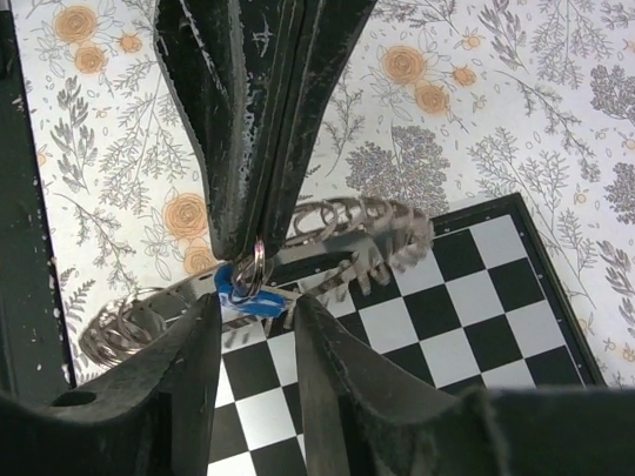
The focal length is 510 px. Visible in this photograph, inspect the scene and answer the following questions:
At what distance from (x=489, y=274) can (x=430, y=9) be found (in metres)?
0.256

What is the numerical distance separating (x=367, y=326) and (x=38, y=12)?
40.9 cm

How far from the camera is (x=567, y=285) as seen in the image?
17.25 inches

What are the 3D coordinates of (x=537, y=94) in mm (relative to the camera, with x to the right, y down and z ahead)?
(195, -129, 479)

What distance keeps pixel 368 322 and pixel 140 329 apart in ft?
0.570

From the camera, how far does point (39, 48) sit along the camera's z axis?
43.6cm

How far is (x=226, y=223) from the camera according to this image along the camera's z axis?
12.5 cm

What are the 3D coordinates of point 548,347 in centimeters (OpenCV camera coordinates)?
(17.2, 8.2, 40.1)

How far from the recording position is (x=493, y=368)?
1.286ft

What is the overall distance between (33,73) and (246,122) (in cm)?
41.2

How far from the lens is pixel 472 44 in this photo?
485 millimetres

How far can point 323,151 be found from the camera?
0.443m

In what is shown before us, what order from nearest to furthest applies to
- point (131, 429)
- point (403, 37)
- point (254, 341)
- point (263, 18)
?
point (131, 429) < point (263, 18) < point (254, 341) < point (403, 37)

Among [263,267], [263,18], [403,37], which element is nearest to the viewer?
[263,18]

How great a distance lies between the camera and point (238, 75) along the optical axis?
114mm

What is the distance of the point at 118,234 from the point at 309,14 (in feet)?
1.100

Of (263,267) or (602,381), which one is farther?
(602,381)

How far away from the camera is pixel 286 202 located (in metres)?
0.125

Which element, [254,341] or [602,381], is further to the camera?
[602,381]

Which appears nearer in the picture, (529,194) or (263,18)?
(263,18)

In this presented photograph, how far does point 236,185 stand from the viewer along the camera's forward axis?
121 millimetres

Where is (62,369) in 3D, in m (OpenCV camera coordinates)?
(-0.197, 0.102, 0.372)

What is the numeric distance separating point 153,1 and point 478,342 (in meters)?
0.410
